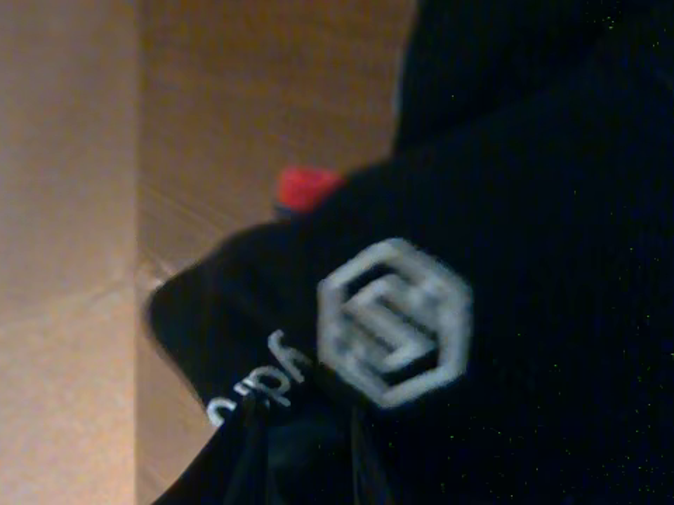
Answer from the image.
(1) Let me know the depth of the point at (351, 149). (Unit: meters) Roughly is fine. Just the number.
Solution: 0.24
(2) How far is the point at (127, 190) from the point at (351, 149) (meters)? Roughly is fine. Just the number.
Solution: 0.19
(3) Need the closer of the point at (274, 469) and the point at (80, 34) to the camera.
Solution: point at (274, 469)
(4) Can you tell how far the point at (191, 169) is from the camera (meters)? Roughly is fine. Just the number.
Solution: 0.30
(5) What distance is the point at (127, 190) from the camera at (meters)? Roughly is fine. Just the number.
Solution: 0.33
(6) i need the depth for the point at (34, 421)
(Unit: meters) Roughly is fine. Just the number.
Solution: 0.34
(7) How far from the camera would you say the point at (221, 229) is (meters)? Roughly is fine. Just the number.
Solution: 0.30
